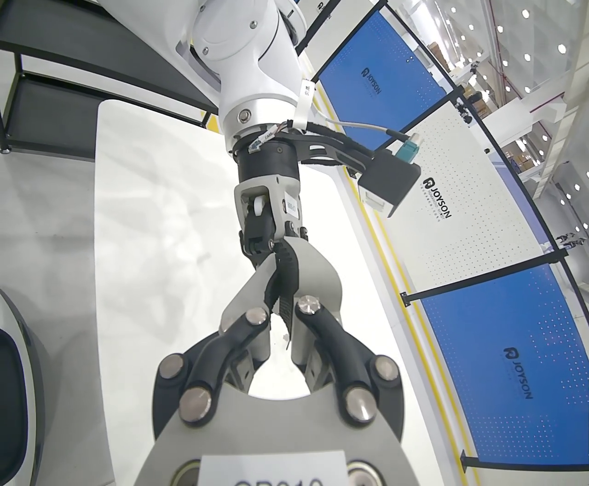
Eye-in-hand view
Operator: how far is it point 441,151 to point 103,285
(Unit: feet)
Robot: The distance is about 6.2 feet.
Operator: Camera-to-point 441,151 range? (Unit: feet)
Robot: Roughly 4.9 feet from the viewpoint.
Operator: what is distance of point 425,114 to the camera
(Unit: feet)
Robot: Roughly 5.1 feet from the viewpoint.
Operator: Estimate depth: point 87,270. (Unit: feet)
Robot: It's 2.1 feet away.
